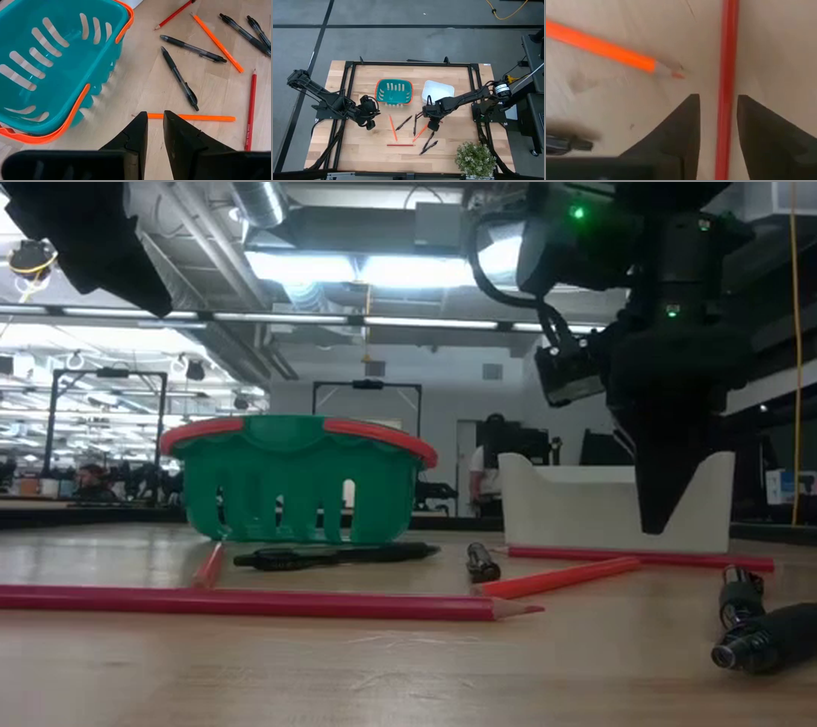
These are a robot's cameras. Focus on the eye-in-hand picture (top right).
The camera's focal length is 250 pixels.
[INFO] range to the red pencil at [728, 45] from gripper tips: 31 mm
